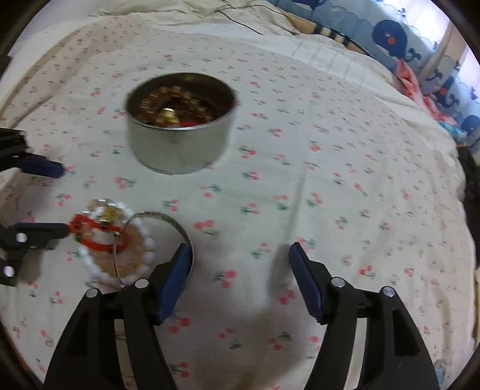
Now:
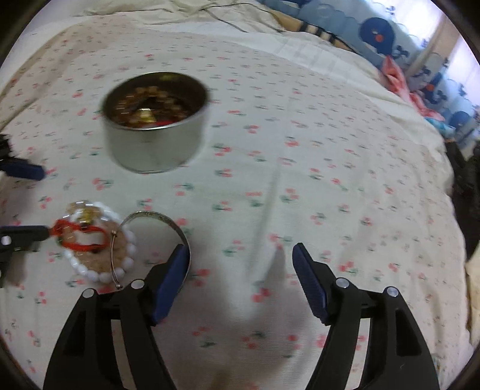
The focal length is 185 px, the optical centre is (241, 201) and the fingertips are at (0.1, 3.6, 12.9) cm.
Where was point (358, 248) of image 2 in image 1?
[376, 252]
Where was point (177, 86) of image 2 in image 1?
[199, 87]
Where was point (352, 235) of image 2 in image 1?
[372, 240]
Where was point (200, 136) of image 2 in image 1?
[226, 138]
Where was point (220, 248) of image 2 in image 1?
[248, 250]
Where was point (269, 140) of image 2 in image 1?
[292, 144]
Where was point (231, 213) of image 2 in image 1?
[259, 216]
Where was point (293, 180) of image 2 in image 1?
[317, 184]
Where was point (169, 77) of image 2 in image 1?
[192, 78]
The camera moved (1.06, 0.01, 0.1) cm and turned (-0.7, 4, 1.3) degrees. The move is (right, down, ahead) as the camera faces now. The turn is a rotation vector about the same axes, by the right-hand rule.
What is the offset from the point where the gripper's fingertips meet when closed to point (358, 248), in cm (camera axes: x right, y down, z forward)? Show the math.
In image 1: (376, 252)
Lens distortion: too large to triangulate
Depth by eye: about 14.7 cm
Right of the camera: about 11.2 cm
Down from the camera: about 4.5 cm
From the fingertips = (right, down, depth) - fingertips = (11.2, 4.5, 14.7) - (0.1, 3.6, 12.9) = (11.1, 0.9, 1.8) cm
Is that point where the fingertips would close? no
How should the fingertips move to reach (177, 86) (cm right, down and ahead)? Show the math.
In image 1: (199, 87)
Lens distortion: too large to triangulate
Depth by eye: about 15.0 cm
Right of the camera: about -6.3 cm
Down from the camera: about -11.4 cm
From the fingertips = (right, down, depth) - fingertips = (-6.3, -11.4, 15.0) - (0.1, 3.6, 12.9) = (-6.4, -15.0, 2.1) cm
Is that point where the fingertips would close? no
